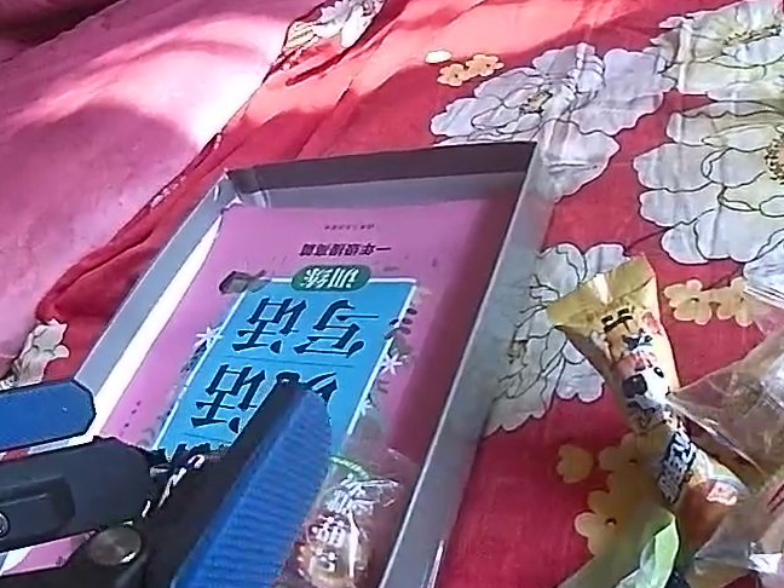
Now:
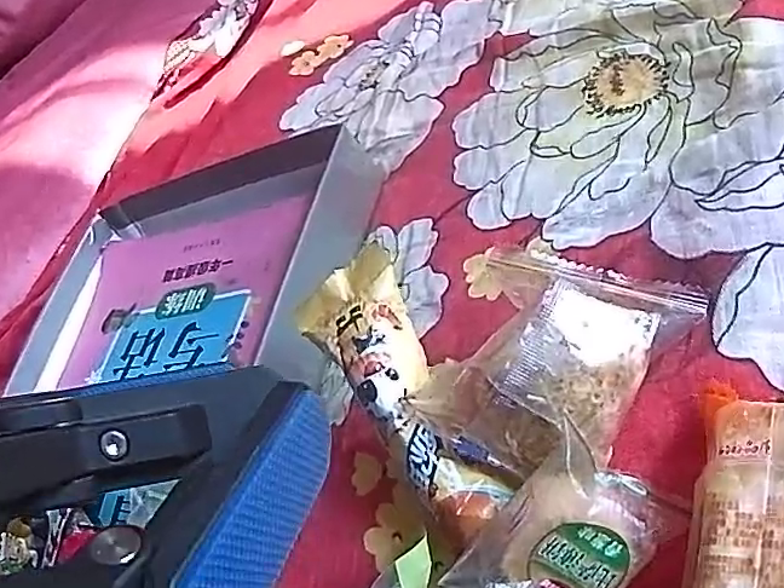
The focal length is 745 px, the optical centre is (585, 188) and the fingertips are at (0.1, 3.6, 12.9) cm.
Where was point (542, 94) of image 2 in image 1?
[726, 154]
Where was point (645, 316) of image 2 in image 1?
out of view
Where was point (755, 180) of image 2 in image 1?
out of view
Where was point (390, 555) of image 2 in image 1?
[604, 538]
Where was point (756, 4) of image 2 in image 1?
out of view
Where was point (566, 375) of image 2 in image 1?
out of view
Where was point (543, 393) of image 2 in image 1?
out of view
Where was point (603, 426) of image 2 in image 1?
out of view
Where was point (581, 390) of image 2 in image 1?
out of view
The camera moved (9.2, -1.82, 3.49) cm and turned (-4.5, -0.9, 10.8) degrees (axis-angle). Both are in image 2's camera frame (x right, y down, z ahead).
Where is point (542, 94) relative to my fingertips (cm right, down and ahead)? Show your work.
Match in image 1: (726, 154)
Lens distortion: small
Without the rotation = (726, 154) rotated by (4.5, 0.9, -10.8) degrees = (725, 68)
Parallax in x = 725 - 542 = 183 px
Pixels from centre = 725 - 585 = 140 px
Depth = (focal length × move right - pixels from centre × move ahead) / parallax = (745 × 9.2 - 140 × 3.49) / 183 = (6854 - 488.6) / 183 = 6365.4 / 183 = 34.8 cm
Right of the camera = (x - centre x) × depth / focal length = (542 - 585) × 34.8 / 745 = -2.0 cm
Down from the camera = (y - centre y) × depth / focal length = (94 - 188) × 34.8 / 745 = -4.4 cm
From the fingertips = (right, down, depth) - fingertips = (-2.0, -4.4, 34.8) - (0.1, 3.6, 12.9) = (-2.1, -8.0, 21.9) cm
Between the fingers? no
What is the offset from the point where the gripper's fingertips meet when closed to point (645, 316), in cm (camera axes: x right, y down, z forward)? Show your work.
Match in image 1: out of view, so can't triangulate
Depth ≈ 20.5 cm
Right of the camera = (x - centre x) × depth / focal length = (645 - 585) × 20.5 / 745 = 1.7 cm
Down from the camera = (y - centre y) × depth / focal length = (316 - 188) × 20.5 / 745 = 3.5 cm
From the fingertips = (right, down, depth) - fingertips = (1.7, 3.5, 20.5) - (0.1, 3.6, 12.9) = (1.6, -0.1, 7.6) cm
Between the fingers? no
